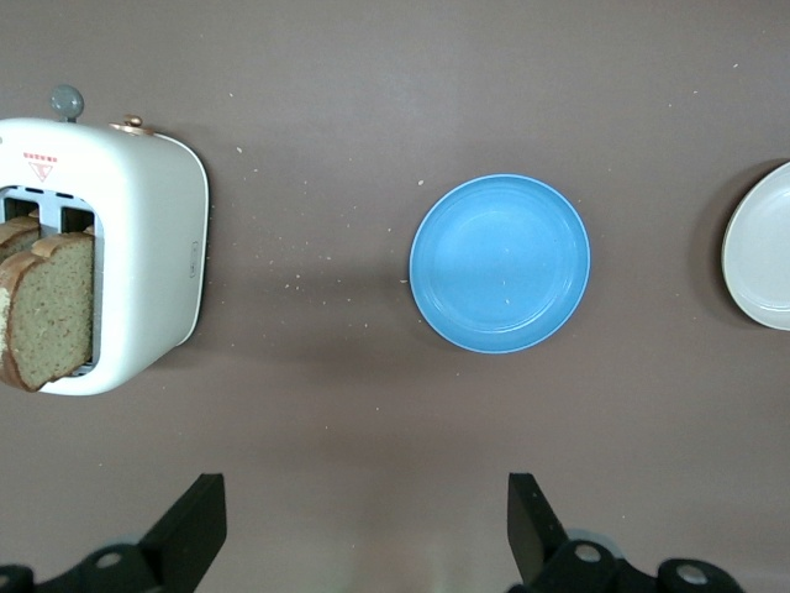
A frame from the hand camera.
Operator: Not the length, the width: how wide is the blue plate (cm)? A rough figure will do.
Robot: Roughly 20 cm.
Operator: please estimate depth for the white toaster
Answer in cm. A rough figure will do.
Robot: Roughly 39 cm.
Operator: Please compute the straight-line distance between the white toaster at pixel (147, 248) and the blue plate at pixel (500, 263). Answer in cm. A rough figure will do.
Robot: Roughly 35 cm.
